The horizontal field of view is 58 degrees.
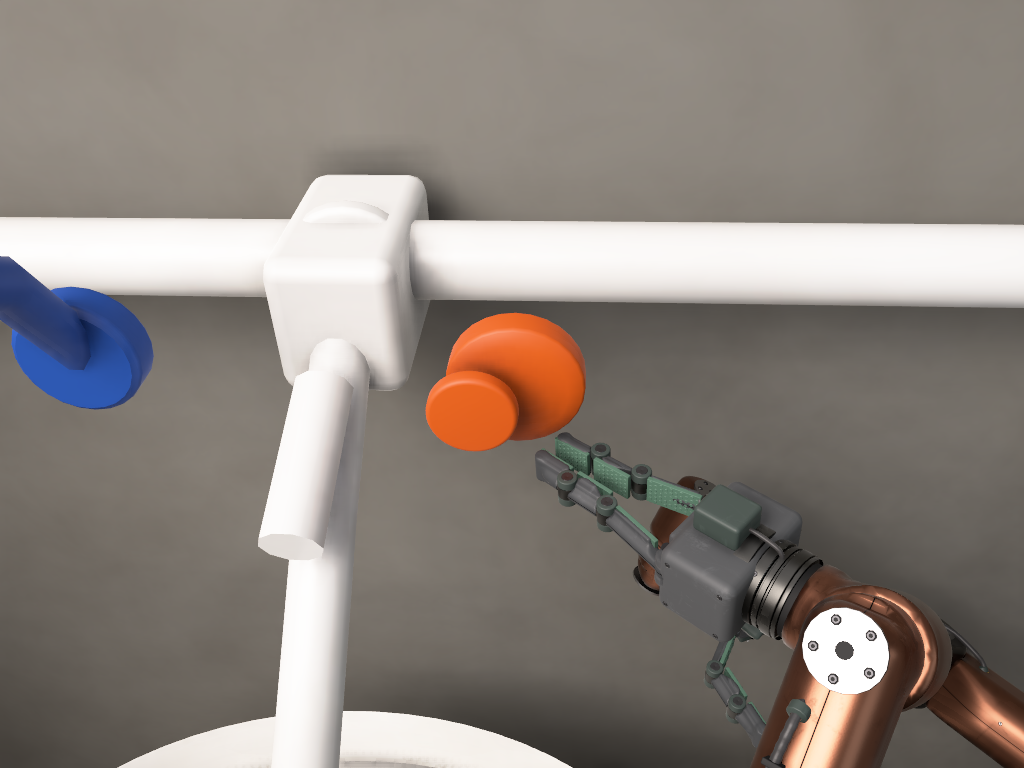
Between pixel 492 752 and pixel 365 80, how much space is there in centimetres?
86.7

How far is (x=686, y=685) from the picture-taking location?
1.464 meters

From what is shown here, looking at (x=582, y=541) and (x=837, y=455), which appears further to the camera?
(x=582, y=541)

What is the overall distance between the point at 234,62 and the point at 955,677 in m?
1.054

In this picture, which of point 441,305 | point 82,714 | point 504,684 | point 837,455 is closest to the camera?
point 441,305

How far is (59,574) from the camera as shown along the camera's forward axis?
142.1cm

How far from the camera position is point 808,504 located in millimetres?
1214

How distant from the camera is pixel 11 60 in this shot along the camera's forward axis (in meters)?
0.938

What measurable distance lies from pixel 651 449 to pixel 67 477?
80.6 centimetres

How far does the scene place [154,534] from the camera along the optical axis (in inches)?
53.12

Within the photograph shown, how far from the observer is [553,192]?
3.209ft

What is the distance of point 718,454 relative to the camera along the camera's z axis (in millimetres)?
1175

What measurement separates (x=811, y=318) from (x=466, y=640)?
2.421 feet

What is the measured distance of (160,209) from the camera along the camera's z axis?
1.027m

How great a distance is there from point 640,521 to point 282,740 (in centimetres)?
62.7

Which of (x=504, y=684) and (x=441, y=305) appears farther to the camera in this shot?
(x=504, y=684)

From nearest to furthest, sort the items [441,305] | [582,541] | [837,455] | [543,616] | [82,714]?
[441,305] < [837,455] < [582,541] < [543,616] < [82,714]

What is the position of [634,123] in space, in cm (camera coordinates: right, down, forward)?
(12.2, -26.0, 92.7)

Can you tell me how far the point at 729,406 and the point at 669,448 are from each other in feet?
0.318

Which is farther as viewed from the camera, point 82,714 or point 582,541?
point 82,714

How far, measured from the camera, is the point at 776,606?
23.89 inches

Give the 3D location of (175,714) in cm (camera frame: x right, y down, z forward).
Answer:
(-59.0, 57.9, 162.7)

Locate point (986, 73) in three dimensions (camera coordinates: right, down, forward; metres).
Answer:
(0.445, -0.291, 0.871)
